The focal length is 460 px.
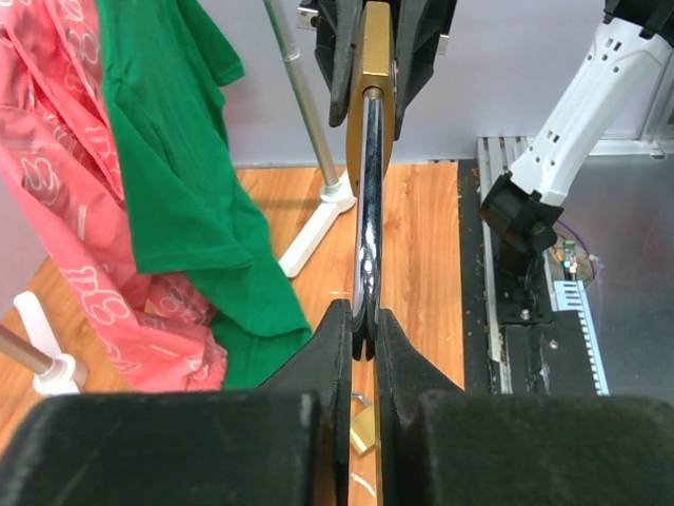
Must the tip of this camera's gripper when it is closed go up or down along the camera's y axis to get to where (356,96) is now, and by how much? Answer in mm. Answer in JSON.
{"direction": "up", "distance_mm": 70}

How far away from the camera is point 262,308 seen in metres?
0.614

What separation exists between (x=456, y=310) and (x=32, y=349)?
1.758ft

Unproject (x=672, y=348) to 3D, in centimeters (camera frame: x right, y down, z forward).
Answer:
(40.3, 11.4, 51.1)

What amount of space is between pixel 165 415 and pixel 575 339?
601 mm

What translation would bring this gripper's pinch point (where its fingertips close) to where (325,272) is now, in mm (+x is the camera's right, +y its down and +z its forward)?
(-26, 9, 537)

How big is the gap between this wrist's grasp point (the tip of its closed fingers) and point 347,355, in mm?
49

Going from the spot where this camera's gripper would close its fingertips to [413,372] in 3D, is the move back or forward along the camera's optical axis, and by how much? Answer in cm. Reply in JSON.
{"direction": "back", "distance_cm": 6.0}

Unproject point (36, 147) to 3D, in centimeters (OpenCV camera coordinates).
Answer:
(-24.1, -8.5, 38.2)

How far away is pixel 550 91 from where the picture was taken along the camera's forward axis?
755 mm

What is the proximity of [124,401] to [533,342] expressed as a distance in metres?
0.587

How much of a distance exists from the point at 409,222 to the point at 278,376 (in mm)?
654

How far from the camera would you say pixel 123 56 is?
392 millimetres

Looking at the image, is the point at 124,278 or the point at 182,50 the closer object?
the point at 124,278

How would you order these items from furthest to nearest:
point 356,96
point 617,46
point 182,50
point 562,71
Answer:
point 562,71 > point 182,50 > point 617,46 > point 356,96

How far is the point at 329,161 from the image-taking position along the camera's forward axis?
0.712m

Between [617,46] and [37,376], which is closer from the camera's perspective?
[617,46]

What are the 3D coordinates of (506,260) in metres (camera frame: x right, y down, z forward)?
(0.231, 0.011, 0.604)

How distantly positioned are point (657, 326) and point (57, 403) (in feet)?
2.149

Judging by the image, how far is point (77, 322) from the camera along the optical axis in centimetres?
70.5

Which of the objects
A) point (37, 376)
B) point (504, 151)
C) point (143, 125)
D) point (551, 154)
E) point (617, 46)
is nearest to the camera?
point (143, 125)

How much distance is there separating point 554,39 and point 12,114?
0.711m

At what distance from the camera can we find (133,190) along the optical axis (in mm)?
386

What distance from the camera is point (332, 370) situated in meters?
0.091

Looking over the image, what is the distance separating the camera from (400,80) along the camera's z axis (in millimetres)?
180

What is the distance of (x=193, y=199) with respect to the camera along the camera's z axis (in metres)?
0.418

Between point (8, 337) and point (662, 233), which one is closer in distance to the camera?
point (8, 337)
